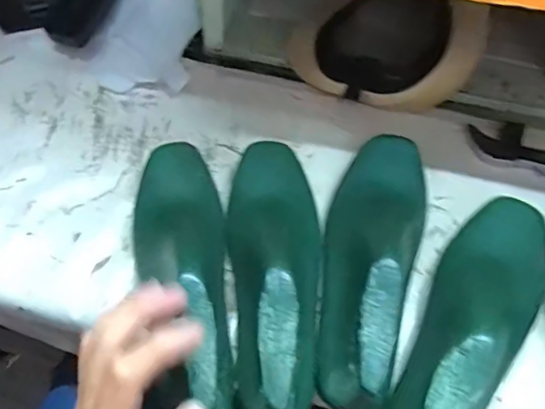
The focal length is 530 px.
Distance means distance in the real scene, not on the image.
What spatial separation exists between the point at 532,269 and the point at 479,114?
6.38 inches

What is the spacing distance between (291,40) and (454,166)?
0.20m

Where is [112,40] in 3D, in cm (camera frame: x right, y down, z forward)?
(-16.9, -17.1, 53.8)

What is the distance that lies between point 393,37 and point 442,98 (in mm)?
73

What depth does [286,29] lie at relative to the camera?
0.56 meters

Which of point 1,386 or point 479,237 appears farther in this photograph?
point 1,386

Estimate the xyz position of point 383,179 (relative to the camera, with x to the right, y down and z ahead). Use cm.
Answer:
(9.1, -2.1, 47.2)

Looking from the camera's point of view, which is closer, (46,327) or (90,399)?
(90,399)

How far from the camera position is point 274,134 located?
519mm

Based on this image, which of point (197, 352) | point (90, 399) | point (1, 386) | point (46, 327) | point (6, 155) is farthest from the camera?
point (1, 386)

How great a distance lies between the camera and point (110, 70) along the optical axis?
0.53 m

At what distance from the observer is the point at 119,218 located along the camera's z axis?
1.507ft

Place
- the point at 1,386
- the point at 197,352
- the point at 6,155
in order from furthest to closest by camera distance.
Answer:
the point at 1,386 → the point at 6,155 → the point at 197,352

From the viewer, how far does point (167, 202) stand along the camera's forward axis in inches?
16.99

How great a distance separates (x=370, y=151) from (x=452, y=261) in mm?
114

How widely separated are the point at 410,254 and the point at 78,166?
0.30 m

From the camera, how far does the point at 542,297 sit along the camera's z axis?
44.7 centimetres

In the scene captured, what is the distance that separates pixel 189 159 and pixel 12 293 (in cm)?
18.8

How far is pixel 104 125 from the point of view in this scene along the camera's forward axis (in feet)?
1.65

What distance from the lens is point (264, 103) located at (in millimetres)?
521

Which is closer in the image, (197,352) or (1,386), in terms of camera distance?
(197,352)

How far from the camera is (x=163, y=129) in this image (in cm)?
51.3

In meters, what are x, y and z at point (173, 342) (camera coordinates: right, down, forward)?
(-0.054, 0.075, 0.280)
